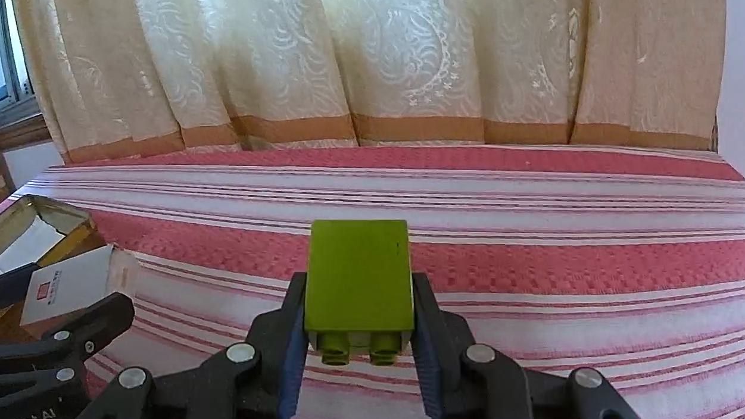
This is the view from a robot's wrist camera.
Width across the green toy brick, please.
(1) 0.06m
(2) 0.03m
2

Estimate how far from the lens the green toy brick is.
(1) 0.11m
(2) 0.16m
(3) 0.07m
1

What's the camera's distance to the white box?
(1) 0.05m
(2) 0.09m
(3) 0.14m
3

